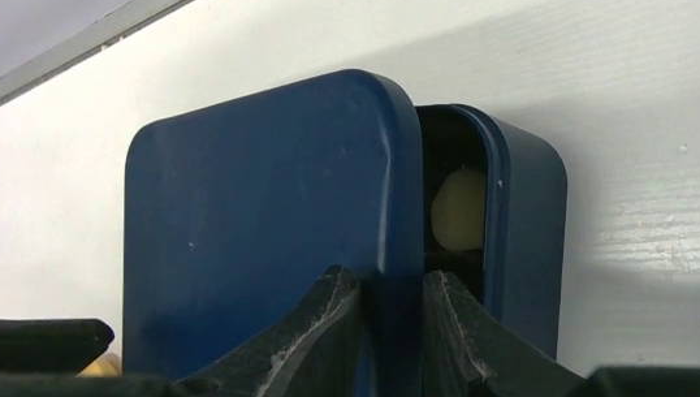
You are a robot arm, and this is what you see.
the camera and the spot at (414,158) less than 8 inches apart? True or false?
true
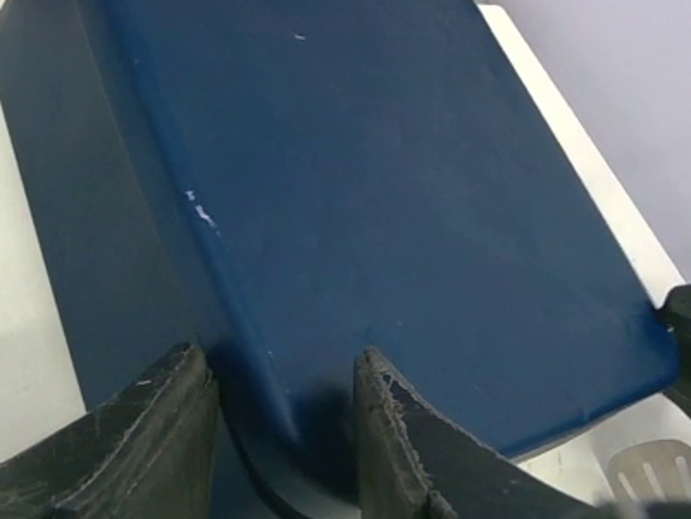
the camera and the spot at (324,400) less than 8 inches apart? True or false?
true
